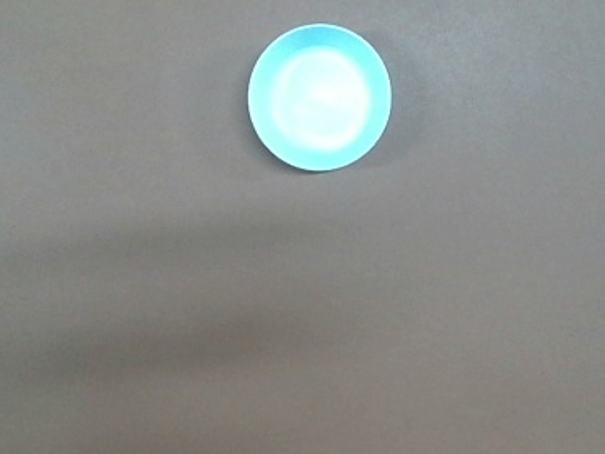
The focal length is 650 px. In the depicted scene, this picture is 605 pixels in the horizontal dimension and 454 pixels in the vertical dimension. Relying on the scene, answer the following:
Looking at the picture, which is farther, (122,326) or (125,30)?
(122,326)

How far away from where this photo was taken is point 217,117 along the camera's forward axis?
0.593m

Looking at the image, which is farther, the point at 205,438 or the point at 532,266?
the point at 205,438

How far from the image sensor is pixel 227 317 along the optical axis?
2.031 ft

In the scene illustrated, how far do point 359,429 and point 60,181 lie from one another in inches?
14.67

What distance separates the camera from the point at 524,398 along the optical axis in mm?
617

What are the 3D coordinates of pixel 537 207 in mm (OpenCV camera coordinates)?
(216, -17, 591)

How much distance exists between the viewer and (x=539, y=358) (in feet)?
2.002

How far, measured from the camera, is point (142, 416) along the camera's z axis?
0.637 meters

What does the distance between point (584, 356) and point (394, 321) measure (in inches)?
7.34

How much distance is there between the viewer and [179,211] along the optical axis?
60.7 cm

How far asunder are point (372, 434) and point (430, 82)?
34.1cm

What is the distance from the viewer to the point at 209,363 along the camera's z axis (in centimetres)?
62.6

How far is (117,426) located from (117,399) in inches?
1.13

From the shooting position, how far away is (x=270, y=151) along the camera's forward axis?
0.595 m

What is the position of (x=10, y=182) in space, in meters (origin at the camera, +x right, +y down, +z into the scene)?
(-0.274, -0.041, 0.610)

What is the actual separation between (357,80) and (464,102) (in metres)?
0.098

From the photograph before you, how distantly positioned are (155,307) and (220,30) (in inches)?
10.39

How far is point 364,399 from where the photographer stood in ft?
2.048

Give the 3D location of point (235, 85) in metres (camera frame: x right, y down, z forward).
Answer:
(-0.060, -0.126, 0.589)
